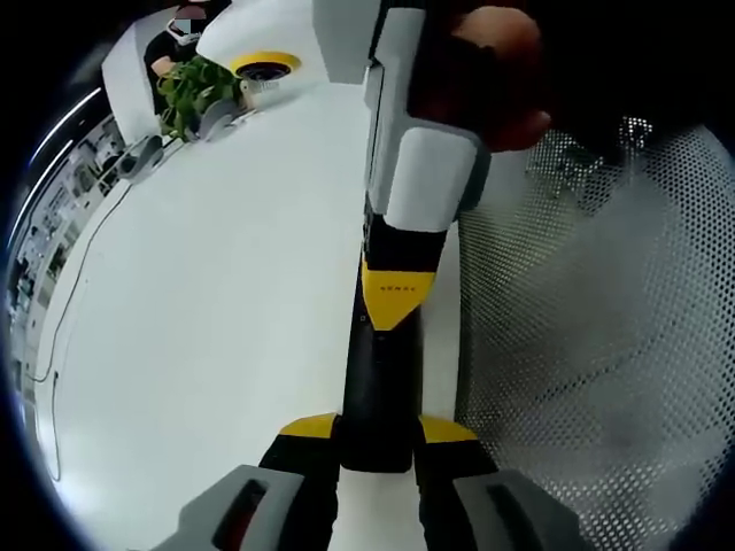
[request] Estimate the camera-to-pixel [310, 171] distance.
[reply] 23.3 cm
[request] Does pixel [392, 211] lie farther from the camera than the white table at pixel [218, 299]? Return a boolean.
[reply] false
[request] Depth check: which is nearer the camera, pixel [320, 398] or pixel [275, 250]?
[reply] pixel [320, 398]
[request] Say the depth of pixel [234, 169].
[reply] 25.6 cm
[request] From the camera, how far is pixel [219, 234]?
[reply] 19.2 cm
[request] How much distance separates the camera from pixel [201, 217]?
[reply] 21.0 cm
